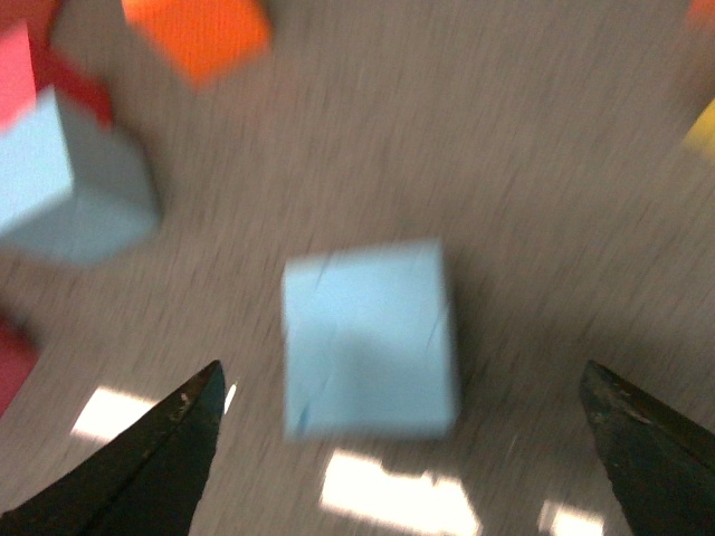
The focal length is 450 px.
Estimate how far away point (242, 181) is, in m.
0.239
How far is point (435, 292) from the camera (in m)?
0.131
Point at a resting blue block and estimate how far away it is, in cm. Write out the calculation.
Location: (371, 367)
Edges: (286, 341), (453, 339)
Size in the image = sqrt((453 - 286)**2 + (341 - 339)**2) = 167 px
Actual size ~ 5.1 cm
Distance from the camera = focal length * actual size / size in the image = 450 * 5.1 / 167 = 13.7 cm
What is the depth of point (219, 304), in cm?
22.4
